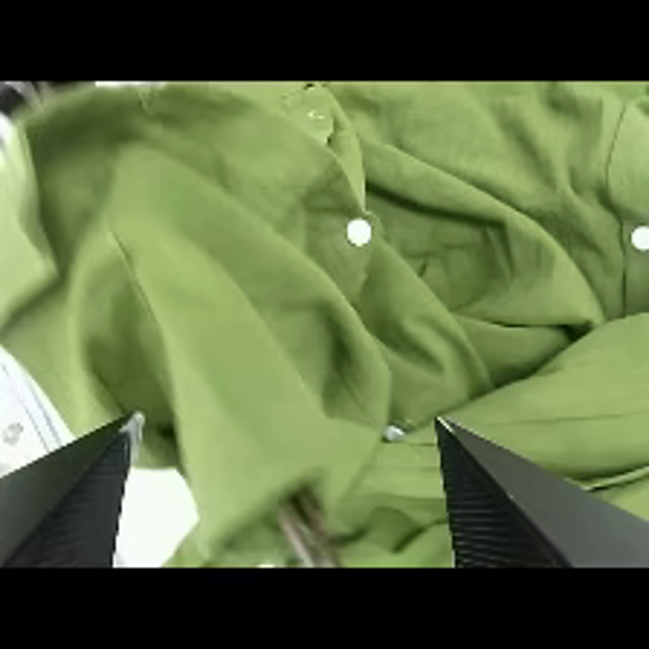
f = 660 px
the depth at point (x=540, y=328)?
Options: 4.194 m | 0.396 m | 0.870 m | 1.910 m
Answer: 0.396 m
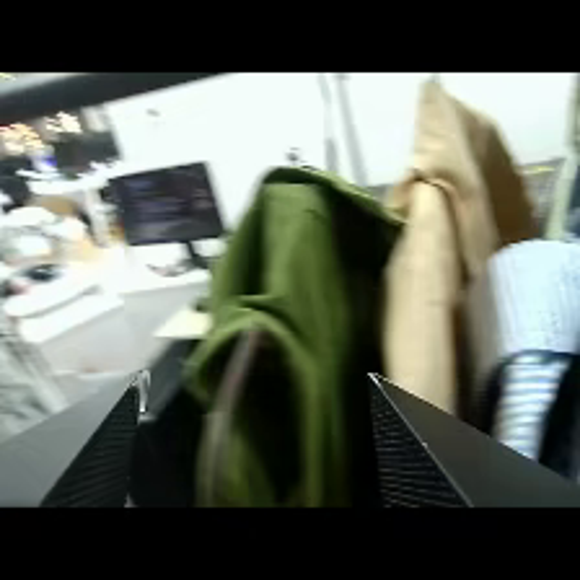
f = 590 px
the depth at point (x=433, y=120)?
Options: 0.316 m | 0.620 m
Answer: 0.316 m
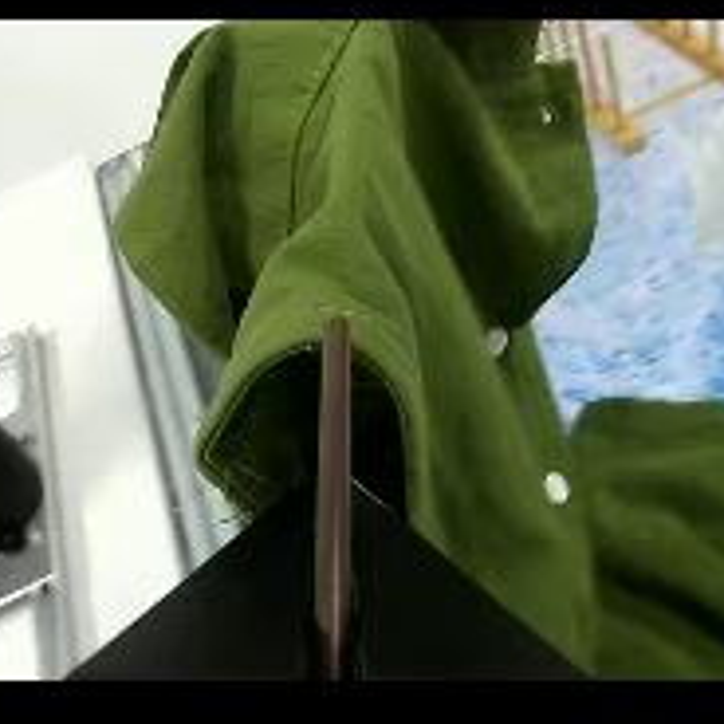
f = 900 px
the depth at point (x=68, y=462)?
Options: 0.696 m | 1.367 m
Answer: 0.696 m
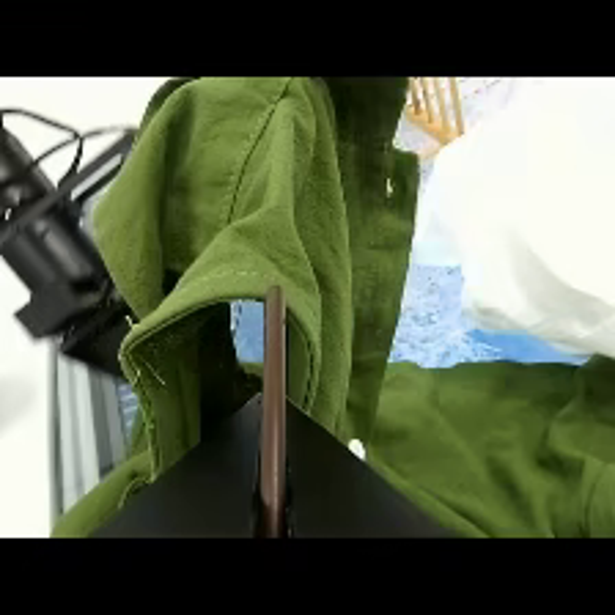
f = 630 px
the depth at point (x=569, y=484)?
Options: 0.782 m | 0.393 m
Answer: 0.393 m
